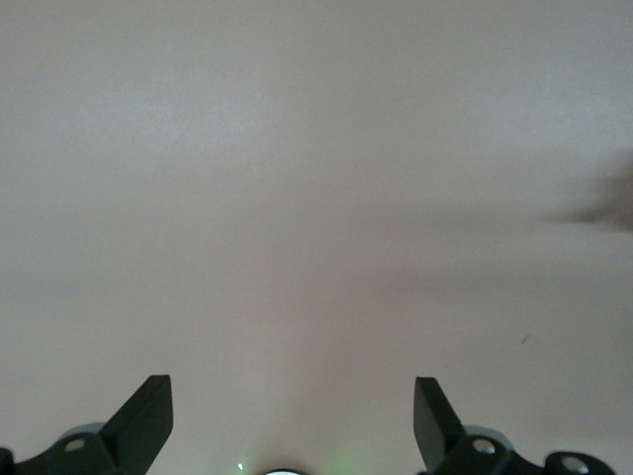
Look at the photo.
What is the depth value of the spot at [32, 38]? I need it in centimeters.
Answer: 57.8 centimeters.
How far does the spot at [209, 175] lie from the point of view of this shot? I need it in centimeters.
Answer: 60.6 centimeters.
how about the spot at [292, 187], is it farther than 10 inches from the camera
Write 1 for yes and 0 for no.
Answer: 1
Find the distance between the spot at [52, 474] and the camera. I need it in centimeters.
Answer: 9.6 centimeters.
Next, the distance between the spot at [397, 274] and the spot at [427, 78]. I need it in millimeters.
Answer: 284 millimeters.
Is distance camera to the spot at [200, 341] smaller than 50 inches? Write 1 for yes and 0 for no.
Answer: 1
